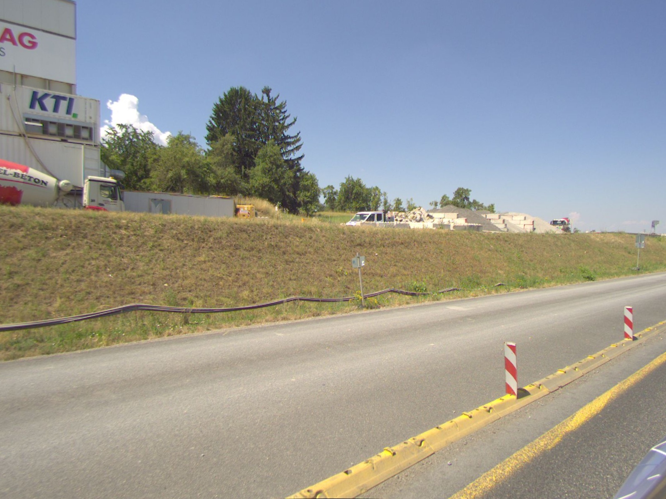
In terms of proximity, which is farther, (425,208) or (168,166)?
(425,208)

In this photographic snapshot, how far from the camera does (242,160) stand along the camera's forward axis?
72412mm

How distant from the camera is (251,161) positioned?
7174 cm

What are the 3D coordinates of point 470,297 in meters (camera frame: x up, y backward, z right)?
(-1.44, -12.95, 4.32)

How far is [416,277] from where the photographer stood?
16903 millimetres

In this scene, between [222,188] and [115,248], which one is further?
[222,188]

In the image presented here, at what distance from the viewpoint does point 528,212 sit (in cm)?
6793

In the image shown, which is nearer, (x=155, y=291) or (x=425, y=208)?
(x=155, y=291)

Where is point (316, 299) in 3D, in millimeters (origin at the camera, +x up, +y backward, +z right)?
(-1257, -10753, -436)

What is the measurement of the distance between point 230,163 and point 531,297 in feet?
187

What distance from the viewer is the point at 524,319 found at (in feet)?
28.5

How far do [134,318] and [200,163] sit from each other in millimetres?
41580

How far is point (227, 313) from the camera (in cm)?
973

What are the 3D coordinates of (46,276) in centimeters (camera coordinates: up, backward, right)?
(-60, -951, -659)

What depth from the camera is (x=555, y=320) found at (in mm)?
8461

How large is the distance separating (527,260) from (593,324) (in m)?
18.5

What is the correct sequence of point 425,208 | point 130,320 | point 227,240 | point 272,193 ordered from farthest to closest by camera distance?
point 272,193 > point 425,208 > point 227,240 > point 130,320

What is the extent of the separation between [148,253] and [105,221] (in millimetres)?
1642

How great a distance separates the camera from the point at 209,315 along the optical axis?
10.2 metres

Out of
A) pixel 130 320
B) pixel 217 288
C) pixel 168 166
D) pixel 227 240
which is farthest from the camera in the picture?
pixel 168 166

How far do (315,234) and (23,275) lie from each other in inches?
378

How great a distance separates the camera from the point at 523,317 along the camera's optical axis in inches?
352

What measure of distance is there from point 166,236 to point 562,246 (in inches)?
1144
